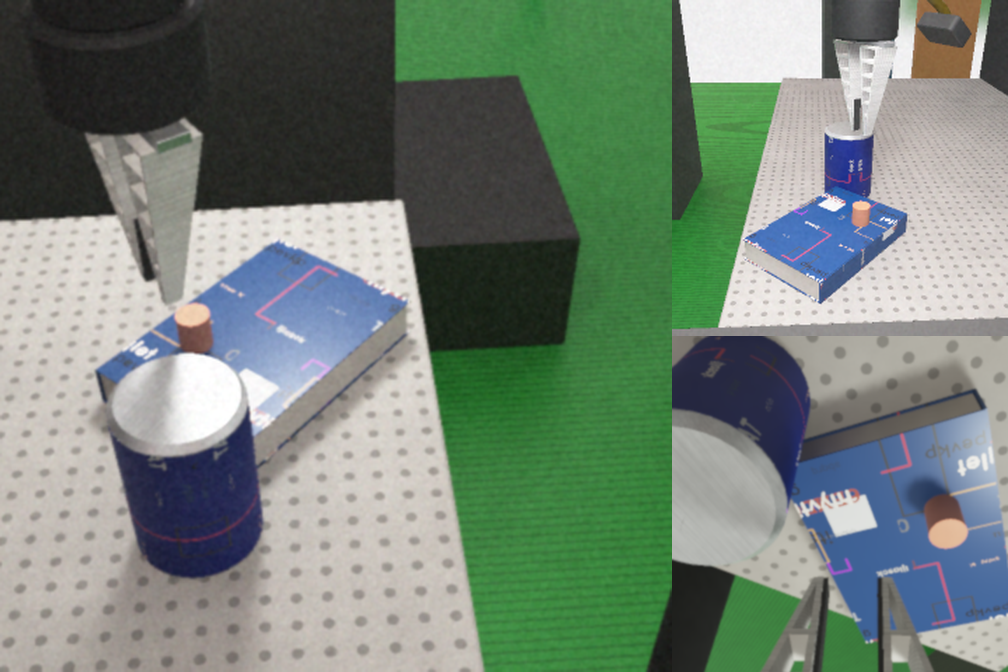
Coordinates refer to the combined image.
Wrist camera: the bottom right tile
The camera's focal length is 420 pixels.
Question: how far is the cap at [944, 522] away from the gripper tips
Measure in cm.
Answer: Around 9.5cm, I'd say.

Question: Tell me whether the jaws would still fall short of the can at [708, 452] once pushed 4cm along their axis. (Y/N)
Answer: N

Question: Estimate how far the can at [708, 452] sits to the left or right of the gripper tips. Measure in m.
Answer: Roughly 0.051m left for the can at [708, 452].

